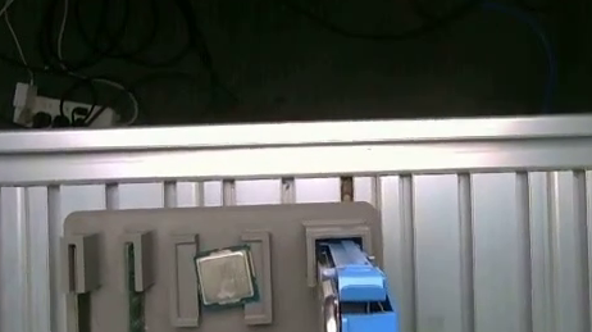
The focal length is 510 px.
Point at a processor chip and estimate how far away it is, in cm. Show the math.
Position in the image: (224, 269)
Edges: (222, 249), (230, 304)
Span in the image = √((230 − 222)² + (304 − 249)²) = 56 px
Physical span ≈ 3.6 cm
Distance = focal length × physical span / span in the image = 510 × 3.6 / 56 = 32.8 cm
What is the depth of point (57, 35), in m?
1.163
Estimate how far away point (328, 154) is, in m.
0.342
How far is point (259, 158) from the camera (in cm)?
34.1
